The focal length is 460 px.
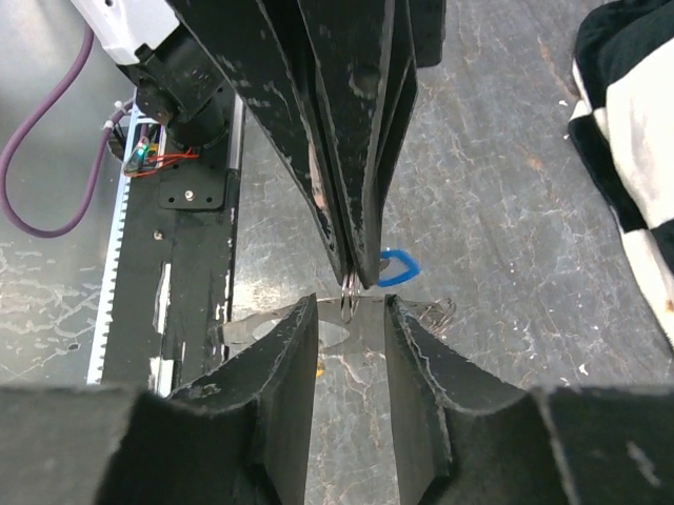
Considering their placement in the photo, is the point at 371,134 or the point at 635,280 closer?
the point at 371,134

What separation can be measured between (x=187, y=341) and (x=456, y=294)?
0.27 meters

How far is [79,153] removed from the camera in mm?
512

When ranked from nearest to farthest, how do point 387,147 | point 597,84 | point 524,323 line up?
point 387,147 < point 524,323 < point 597,84

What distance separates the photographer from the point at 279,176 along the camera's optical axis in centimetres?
50.6

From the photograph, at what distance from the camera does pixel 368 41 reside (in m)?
0.10

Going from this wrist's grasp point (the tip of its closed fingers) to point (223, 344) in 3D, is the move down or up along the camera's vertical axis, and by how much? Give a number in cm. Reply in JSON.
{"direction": "down", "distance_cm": 7.2}

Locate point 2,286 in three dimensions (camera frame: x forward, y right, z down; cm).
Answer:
(46.4, -33.3, 3.4)

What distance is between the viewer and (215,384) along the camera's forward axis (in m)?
0.08

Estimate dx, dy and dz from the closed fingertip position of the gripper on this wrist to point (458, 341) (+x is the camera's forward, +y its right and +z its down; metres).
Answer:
(0.298, 0.116, 0.071)

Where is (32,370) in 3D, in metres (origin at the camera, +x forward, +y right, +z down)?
(0.438, -0.287, 0.112)

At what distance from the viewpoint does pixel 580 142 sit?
50.7 centimetres

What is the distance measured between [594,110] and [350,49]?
1.644 ft

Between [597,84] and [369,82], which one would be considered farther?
[597,84]

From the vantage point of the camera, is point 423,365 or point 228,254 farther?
point 228,254

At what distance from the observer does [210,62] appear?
0.40 m

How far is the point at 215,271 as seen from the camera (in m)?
0.47

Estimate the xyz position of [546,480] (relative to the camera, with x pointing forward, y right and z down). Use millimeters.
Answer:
(32, 15, 17)

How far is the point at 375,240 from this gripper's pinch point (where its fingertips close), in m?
0.03

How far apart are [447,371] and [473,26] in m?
0.60

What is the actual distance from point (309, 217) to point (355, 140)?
0.37 m

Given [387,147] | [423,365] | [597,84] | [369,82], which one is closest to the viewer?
[423,365]

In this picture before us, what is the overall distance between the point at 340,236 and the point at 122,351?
1.223 feet

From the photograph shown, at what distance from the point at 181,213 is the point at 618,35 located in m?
0.53

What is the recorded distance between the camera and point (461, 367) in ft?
0.28

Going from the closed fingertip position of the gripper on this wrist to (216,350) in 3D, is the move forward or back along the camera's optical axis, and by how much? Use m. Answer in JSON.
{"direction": "forward", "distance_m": 0.296}

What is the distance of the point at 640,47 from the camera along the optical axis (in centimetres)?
45.6
